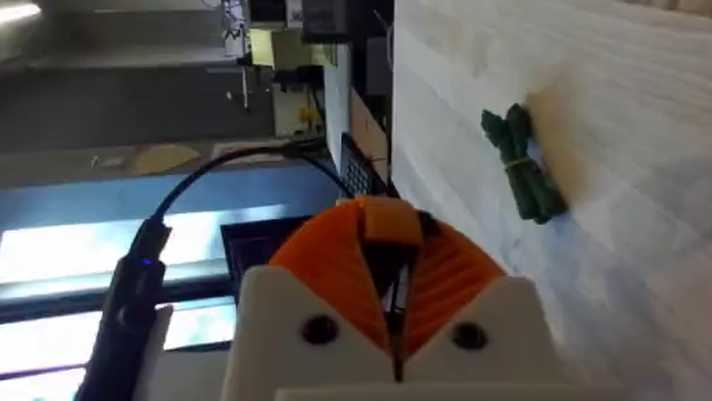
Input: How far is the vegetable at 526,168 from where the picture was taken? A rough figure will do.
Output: Approximately 0.36 metres
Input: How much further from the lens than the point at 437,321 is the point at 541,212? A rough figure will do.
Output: Approximately 0.18 metres
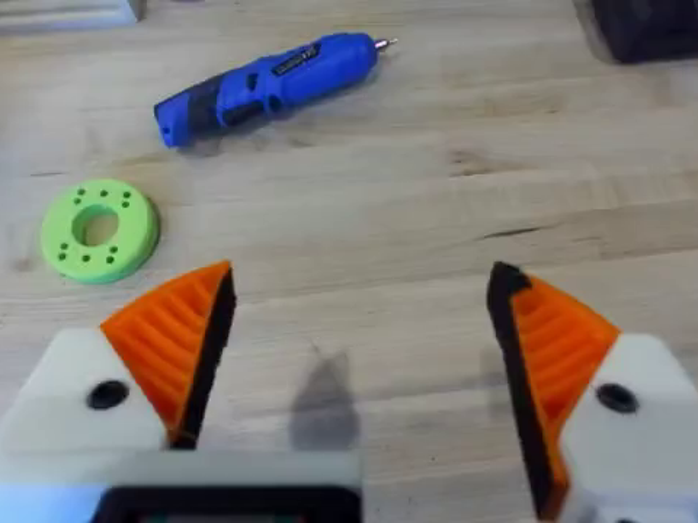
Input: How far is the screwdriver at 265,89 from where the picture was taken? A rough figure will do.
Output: Approximately 0.45 metres
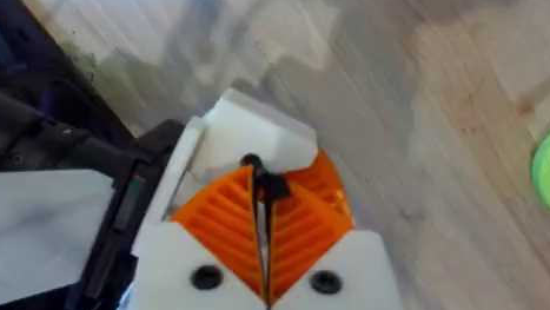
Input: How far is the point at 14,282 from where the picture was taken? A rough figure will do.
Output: Approximately 0.17 metres
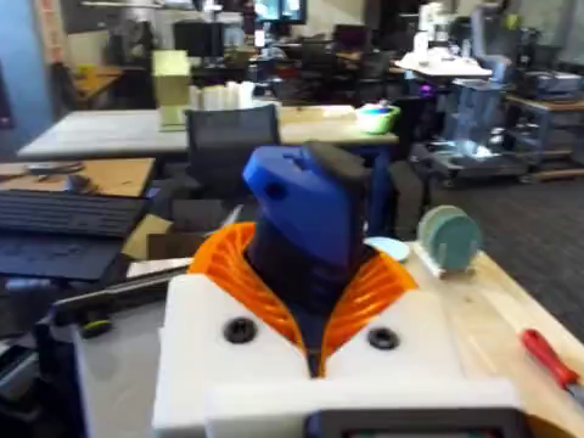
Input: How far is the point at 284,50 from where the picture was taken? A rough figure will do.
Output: Approximately 5.09 metres
